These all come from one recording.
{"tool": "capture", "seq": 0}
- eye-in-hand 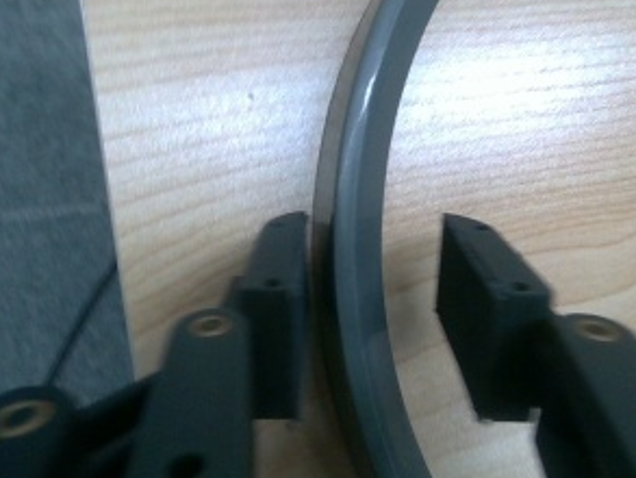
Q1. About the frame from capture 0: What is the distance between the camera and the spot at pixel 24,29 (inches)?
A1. Approximately 27.3 inches.

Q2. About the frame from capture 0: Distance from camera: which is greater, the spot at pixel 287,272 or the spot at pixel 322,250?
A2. The spot at pixel 322,250 is further away.

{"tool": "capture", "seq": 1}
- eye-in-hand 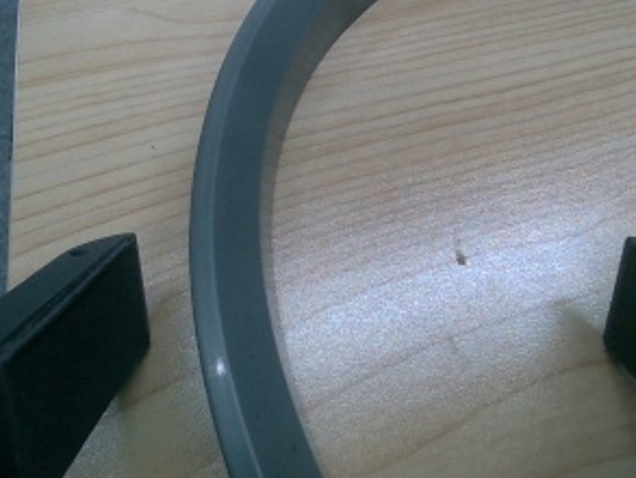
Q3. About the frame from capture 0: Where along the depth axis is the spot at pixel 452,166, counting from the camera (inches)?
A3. Looks like 4.7 inches.

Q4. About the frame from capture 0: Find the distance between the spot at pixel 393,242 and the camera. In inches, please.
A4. Estimated at 4.6 inches.

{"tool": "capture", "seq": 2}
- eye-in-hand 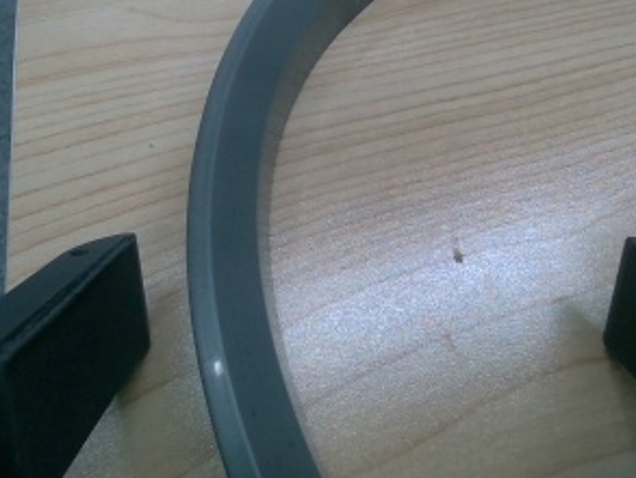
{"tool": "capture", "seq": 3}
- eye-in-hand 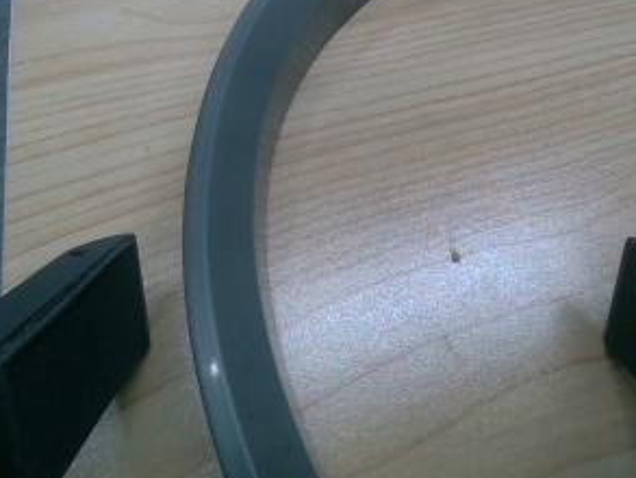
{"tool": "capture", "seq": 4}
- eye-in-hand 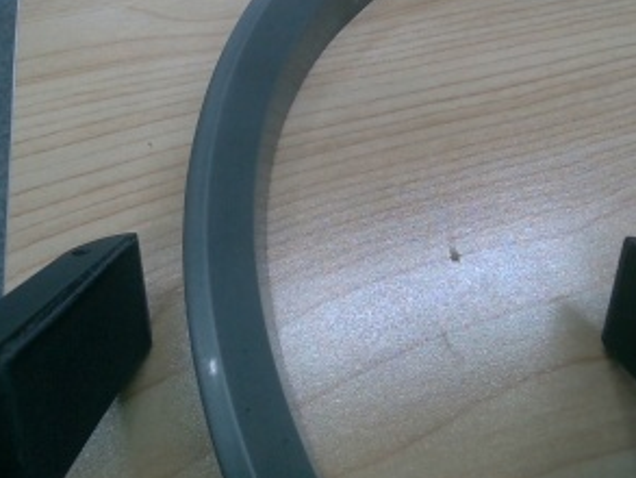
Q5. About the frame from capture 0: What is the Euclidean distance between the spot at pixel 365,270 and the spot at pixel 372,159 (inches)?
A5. About 0.9 inches apart.

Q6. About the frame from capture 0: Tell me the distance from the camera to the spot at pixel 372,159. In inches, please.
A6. Maybe 3.7 inches.

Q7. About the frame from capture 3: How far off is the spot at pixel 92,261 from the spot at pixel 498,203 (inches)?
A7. I'd say 3.4 inches.

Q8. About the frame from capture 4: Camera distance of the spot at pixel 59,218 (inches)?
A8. Looks like 4.4 inches.

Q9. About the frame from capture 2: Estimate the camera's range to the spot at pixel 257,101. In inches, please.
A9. 3.8 inches.

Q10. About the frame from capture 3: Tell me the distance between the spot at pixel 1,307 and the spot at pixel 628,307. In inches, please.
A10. ~3.8 inches

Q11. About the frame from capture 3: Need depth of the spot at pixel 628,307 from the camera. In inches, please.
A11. It's roughly 3.1 inches from the lens.

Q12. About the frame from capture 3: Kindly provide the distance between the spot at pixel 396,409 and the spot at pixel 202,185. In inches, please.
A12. About 2.2 inches.

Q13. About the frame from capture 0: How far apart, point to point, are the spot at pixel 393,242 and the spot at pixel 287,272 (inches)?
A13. About 1.9 inches.

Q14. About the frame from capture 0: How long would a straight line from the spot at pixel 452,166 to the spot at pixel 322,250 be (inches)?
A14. ~1.8 inches

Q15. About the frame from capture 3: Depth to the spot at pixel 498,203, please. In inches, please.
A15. 4.3 inches, roughly.

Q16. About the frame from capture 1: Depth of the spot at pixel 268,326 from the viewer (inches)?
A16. 3.2 inches or so.

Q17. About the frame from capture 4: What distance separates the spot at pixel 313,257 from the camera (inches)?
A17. It's 4.1 inches away.

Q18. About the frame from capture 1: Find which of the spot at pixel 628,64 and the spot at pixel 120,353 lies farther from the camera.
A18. That's the spot at pixel 628,64.

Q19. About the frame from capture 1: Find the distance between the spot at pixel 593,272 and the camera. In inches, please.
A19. Close to 4.0 inches.

